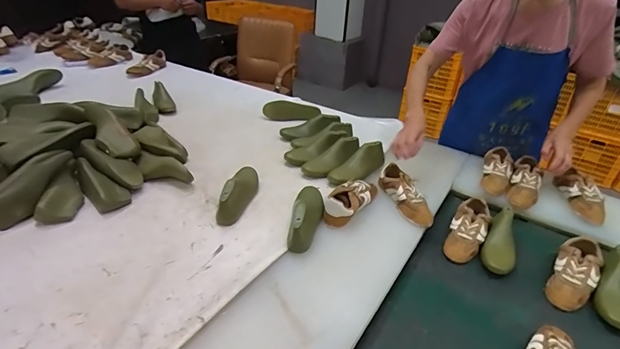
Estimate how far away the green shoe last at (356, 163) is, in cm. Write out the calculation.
Edge pixels: (331, 184), (381, 142)
Actual size across the line of sight ≈ 20.0 cm
Size in the image = √((381 − 331)² + (184 − 142)²) = 65 px
Focal length ≈ 360 px
Depth = focal length × actual size / size in the image = 360 × 20.0 / 65 = 110.8 cm
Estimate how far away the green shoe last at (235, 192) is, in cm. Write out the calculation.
Edge pixels: (254, 169), (216, 222)
Actual size across the line of sight ≈ 17.4 cm
Size in the image = √((254 − 216)² + (222 − 169)²) = 65 px
Depth = focal length × actual size / size in the image = 360 × 17.4 / 65 = 96.4 cm
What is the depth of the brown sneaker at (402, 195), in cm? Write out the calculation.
Edge pixels: (384, 167), (431, 226)
Actual size across the line of sight ≈ 20.7 cm
Size in the image = √((431 − 384)² + (226 − 167)²) = 75 px
Depth = focal length × actual size / size in the image = 360 × 20.7 / 75 = 99.4 cm
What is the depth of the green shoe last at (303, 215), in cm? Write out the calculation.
Edge pixels: (313, 186), (297, 253)
Actual size across the line of sight ≈ 16.8 cm
Size in the image = √((313 − 297)² + (253 − 186)²) = 69 px
Depth = focal length × actual size / size in the image = 360 × 16.8 / 69 = 87.7 cm
